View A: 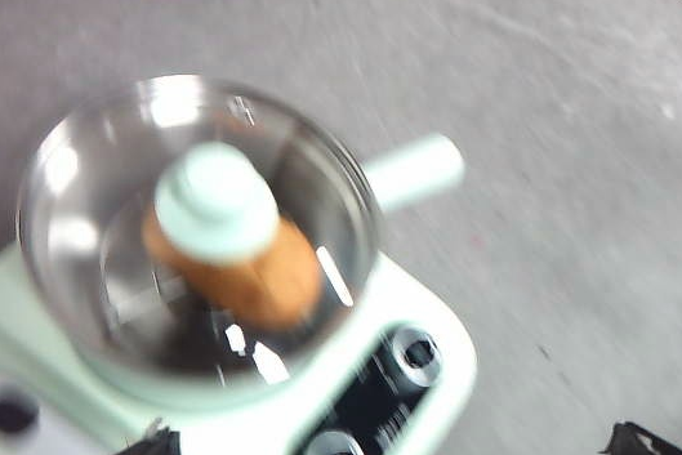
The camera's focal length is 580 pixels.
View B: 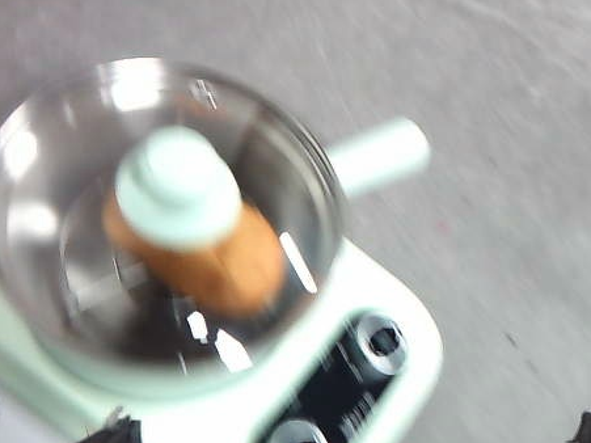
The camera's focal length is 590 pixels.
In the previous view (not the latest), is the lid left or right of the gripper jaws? left
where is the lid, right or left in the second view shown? left
